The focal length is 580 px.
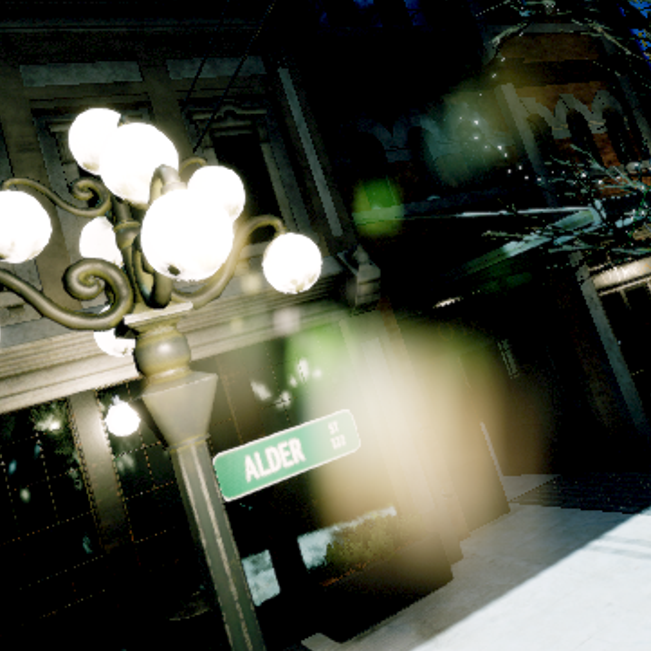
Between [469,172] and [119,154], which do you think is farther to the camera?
[469,172]

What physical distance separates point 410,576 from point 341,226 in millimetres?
3936

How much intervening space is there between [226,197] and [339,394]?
4.80m

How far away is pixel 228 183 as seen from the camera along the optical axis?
220cm

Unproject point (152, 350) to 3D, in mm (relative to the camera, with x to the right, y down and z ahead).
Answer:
(-607, 86, 1963)

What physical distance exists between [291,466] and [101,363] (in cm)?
376

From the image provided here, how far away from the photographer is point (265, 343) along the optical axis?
6.49 metres

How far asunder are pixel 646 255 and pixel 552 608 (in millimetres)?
3235

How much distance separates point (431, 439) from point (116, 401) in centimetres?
407

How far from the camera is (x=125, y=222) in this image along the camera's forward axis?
2.05m

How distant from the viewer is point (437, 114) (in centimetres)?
889

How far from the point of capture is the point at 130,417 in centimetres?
519

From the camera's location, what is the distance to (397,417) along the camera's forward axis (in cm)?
696

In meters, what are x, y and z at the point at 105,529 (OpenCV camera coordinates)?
(-2.06, 1.89, 5.28)

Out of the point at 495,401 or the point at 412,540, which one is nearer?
the point at 412,540

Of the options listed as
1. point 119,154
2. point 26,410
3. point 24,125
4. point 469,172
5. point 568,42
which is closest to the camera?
point 119,154

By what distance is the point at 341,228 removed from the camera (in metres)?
7.10

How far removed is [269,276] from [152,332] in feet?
1.82

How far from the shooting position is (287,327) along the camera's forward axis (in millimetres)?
6399

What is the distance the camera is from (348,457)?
21.9 feet

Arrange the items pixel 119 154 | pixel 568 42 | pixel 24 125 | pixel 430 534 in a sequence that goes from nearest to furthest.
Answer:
pixel 119 154
pixel 24 125
pixel 430 534
pixel 568 42

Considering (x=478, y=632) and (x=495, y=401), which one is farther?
(x=495, y=401)

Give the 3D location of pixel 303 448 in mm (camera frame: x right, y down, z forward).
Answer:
(-92, 471, 2260)
